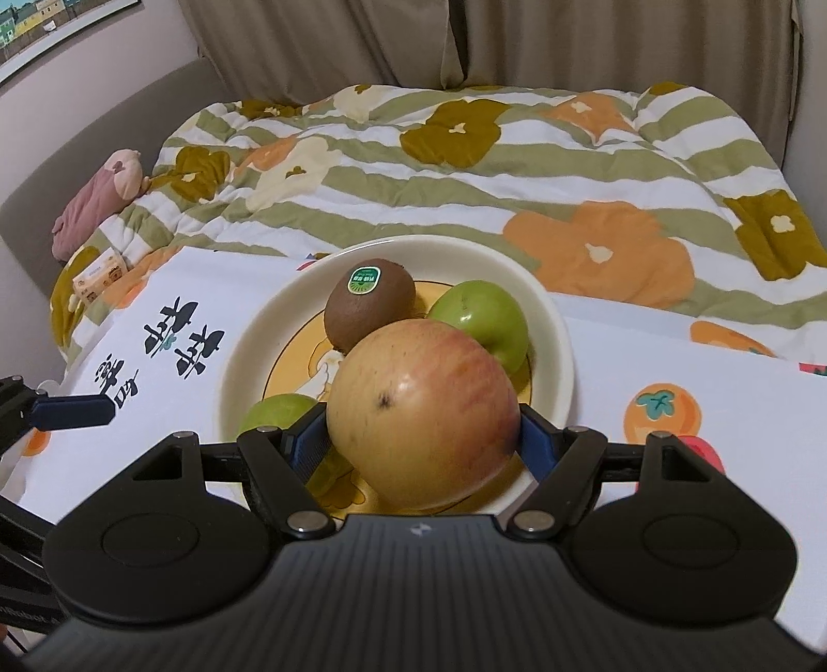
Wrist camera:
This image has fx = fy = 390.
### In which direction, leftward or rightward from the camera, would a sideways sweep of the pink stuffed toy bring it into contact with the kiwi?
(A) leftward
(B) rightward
B

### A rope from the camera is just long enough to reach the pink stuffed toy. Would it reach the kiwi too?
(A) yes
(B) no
A

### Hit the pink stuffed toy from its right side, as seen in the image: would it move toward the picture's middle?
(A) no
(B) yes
A

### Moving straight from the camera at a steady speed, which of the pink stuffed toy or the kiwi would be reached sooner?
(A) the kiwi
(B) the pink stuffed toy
A

